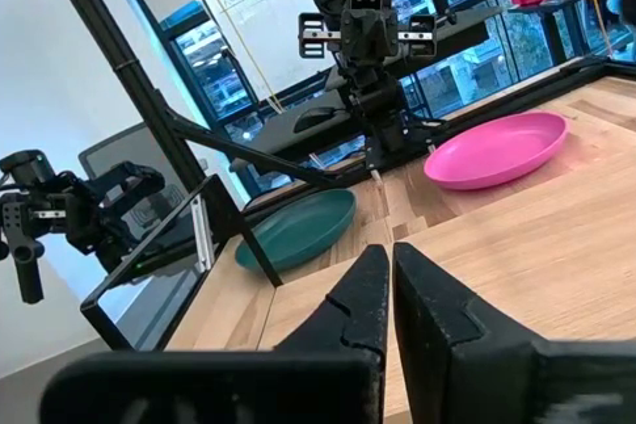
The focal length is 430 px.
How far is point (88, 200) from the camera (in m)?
0.769
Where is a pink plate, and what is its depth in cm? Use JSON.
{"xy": [495, 152], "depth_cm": 62.4}
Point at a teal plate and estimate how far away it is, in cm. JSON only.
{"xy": [303, 229], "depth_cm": 68.3}
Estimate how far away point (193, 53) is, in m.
3.472
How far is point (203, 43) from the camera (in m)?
3.437
